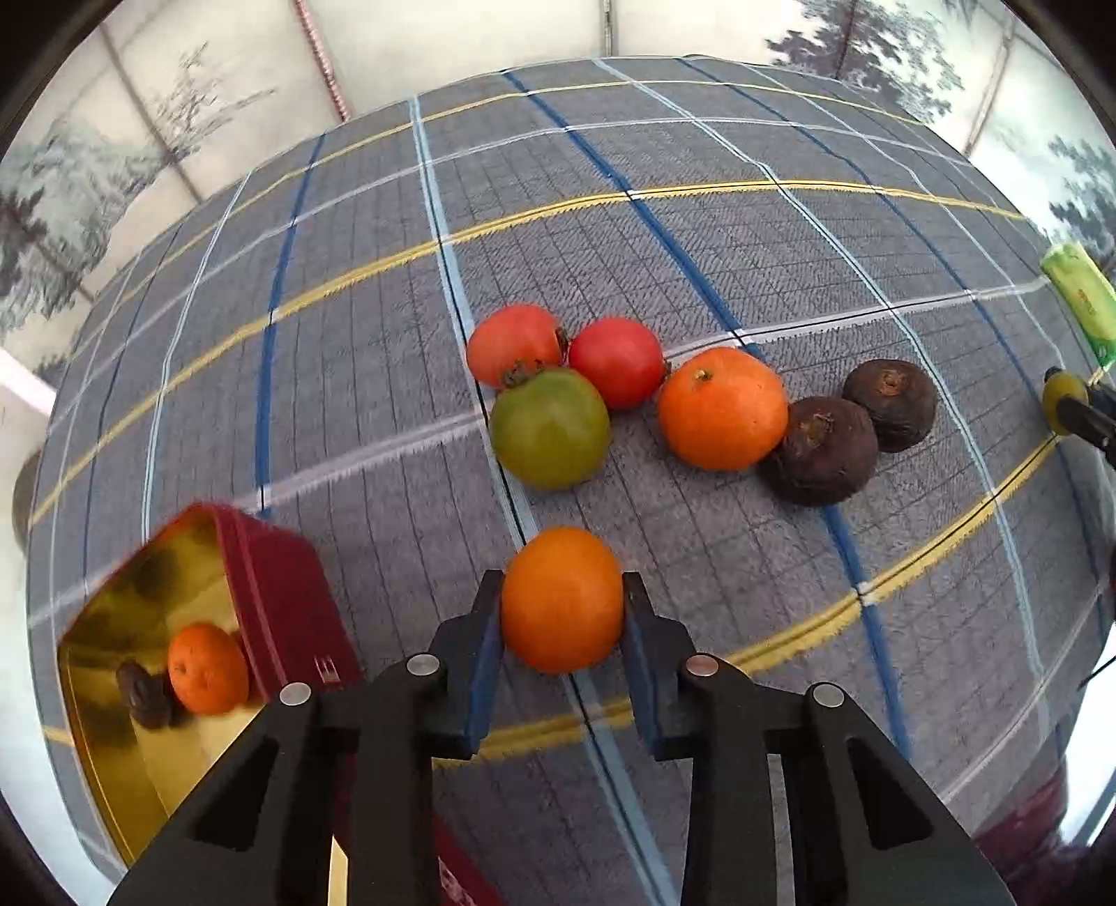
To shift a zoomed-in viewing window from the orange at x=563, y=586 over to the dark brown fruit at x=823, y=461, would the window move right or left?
right

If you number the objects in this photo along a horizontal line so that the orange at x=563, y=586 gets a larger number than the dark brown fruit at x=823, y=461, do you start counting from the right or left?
right

